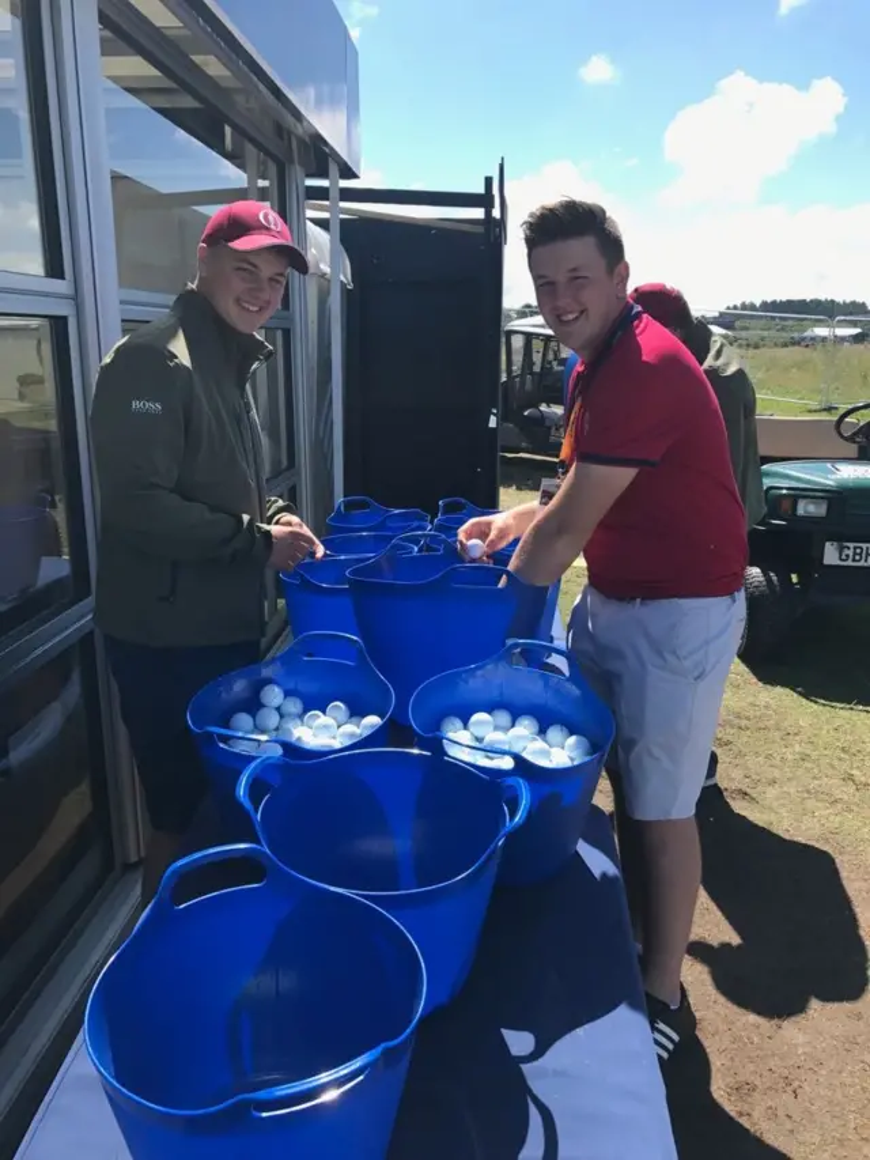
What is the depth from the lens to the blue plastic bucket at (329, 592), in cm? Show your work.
Edge pixels: (392, 536), (294, 638)
Actual size across the view: about 34.6 cm
Apparent size = sqrt((392 - 294)^2 + (638 - 536)^2) = 141 px
Focal length: about 830 px
Distance from the camera = focal length * actual size / apparent size = 830 * 34.6 / 141 = 203.7 cm
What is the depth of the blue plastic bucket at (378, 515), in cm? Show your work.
Edge pixels: (327, 518), (430, 519)
Actual size across the view: about 37.6 cm
Apparent size = sqrt((430 - 327)^2 + (519 - 518)^2) = 103 px
Distance from the camera = focal length * actual size / apparent size = 830 * 37.6 / 103 = 303.0 cm
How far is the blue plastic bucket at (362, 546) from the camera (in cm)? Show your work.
Edge pixels: (321, 541), (392, 541)
Actual size across the view: about 22.8 cm
Apparent size = 392 - 321 = 71 px
Distance from the camera = focal length * actual size / apparent size = 830 * 22.8 / 71 = 266.5 cm
